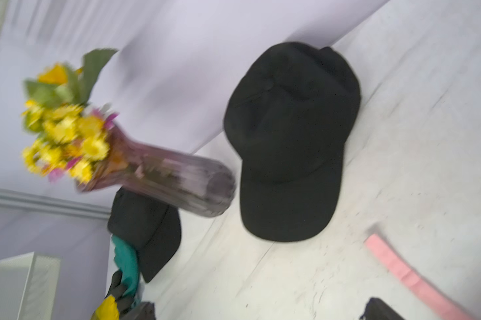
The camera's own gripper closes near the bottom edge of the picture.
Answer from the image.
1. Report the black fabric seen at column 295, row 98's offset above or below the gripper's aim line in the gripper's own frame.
The up/down move of the end effector in its own frame that lines it up with the black fabric seen at column 295, row 98 is 5.7cm up.
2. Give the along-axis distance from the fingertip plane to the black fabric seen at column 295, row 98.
The approach-axis offset between the TCP and the black fabric seen at column 295, row 98 is 22.0cm.
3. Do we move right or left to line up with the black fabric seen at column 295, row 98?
Relative to the end effector, the black fabric seen at column 295, row 98 falls on the right.
